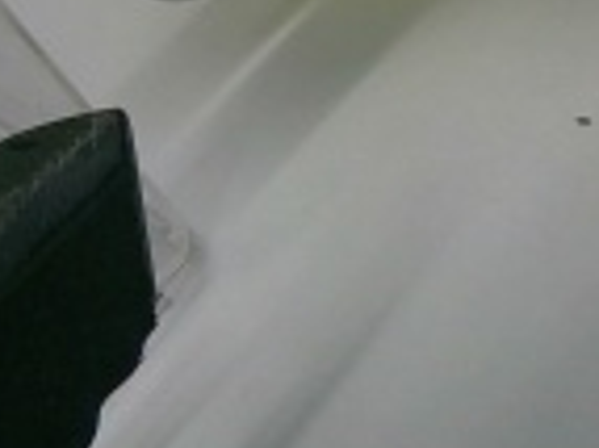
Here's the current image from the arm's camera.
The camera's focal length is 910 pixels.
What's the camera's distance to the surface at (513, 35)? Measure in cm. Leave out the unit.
20.2
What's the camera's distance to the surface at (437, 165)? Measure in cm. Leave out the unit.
18.9
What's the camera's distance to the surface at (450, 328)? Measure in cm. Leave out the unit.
16.5
